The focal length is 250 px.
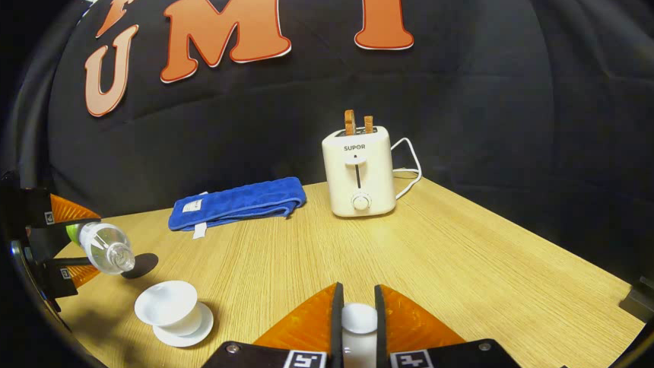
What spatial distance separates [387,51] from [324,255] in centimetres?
59.2

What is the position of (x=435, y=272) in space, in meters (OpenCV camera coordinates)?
(0.128, 0.123, 0.257)

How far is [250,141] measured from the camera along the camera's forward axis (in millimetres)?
643

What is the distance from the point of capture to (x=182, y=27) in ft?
1.523

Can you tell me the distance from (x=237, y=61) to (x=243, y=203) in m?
0.419

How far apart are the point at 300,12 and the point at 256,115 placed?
34.5 centimetres

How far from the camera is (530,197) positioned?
23.58 inches

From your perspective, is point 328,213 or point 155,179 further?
point 155,179

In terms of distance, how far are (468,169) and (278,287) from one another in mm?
668

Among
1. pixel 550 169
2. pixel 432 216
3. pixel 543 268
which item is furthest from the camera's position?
pixel 550 169

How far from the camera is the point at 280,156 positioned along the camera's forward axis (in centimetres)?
66.9

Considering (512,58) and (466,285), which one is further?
(512,58)

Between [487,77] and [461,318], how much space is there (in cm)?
71.5

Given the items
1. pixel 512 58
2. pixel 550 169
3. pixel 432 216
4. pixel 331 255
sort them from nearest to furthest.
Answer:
pixel 331 255
pixel 432 216
pixel 512 58
pixel 550 169

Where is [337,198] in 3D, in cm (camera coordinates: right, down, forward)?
(1.9, 3.0, 46.3)

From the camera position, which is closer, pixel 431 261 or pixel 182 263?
pixel 431 261

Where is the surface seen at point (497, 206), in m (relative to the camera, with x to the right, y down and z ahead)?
(0.561, 0.088, 0.665)

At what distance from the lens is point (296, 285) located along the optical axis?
28.6cm

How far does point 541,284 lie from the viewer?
0.558 ft

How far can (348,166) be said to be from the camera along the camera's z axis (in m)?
0.428

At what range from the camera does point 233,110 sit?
1.969ft

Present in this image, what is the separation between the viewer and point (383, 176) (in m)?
0.432

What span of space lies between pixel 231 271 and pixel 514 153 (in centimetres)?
80.4
